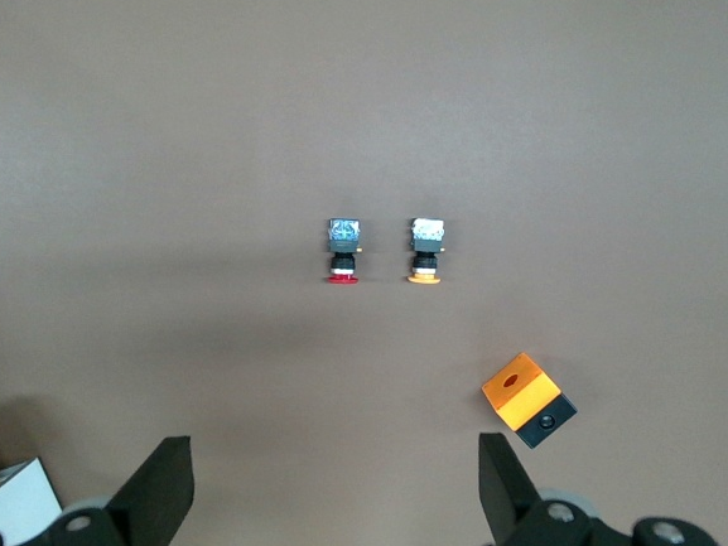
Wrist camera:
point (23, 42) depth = 56 cm
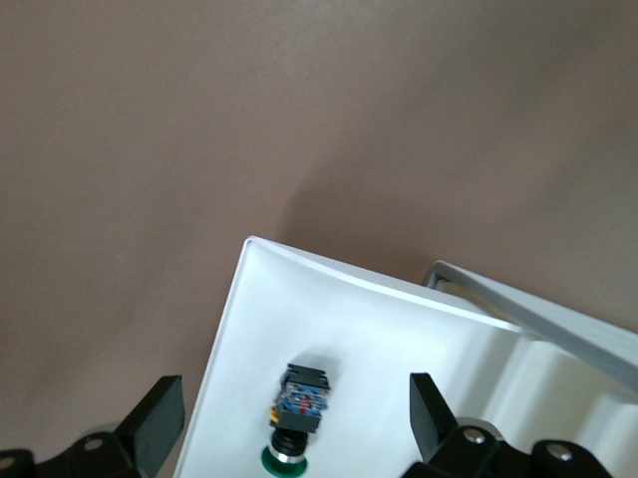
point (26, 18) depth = 31 cm
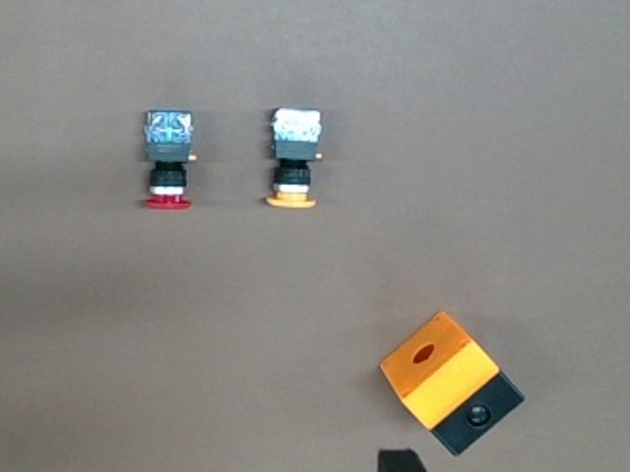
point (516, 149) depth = 63 cm
